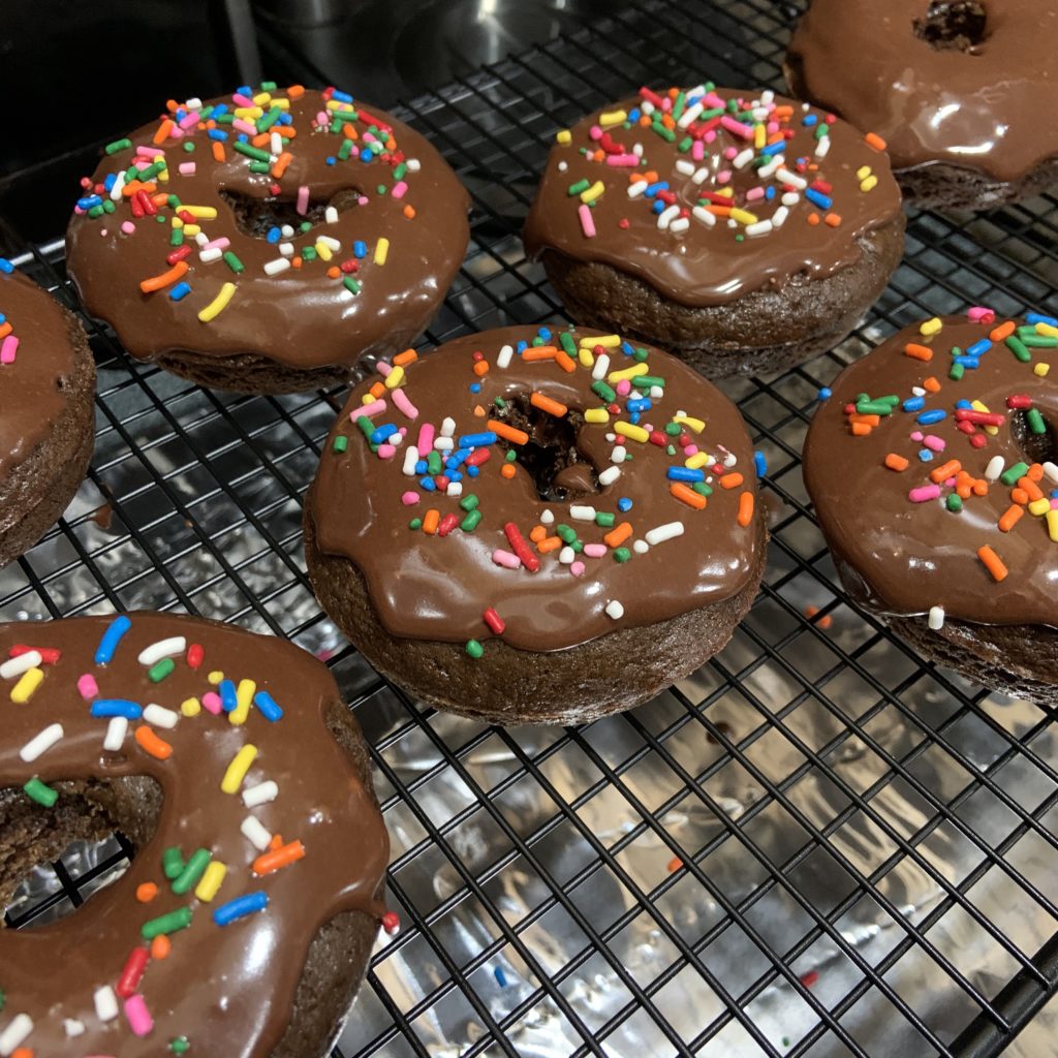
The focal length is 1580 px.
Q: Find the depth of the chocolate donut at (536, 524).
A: 0.262 m
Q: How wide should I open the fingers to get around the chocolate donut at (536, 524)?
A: 0.077 m
